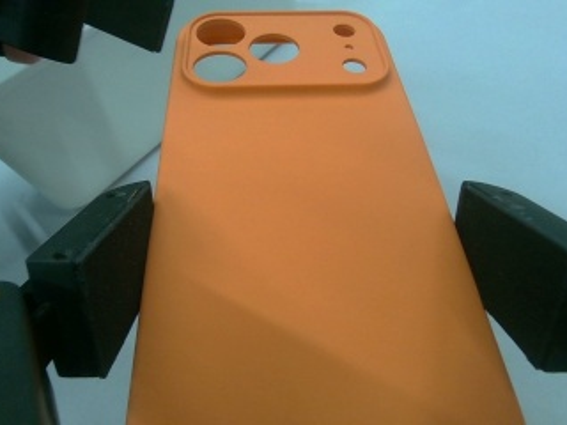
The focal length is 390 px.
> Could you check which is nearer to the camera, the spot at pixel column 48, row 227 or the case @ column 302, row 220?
The case @ column 302, row 220
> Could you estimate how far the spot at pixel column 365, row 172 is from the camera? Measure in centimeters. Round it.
9 cm
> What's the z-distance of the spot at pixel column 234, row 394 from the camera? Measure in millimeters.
68 mm
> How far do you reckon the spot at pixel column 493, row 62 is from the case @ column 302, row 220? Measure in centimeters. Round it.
23 cm
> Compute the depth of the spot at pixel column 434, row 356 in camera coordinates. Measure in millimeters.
71 mm
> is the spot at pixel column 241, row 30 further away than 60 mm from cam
Yep
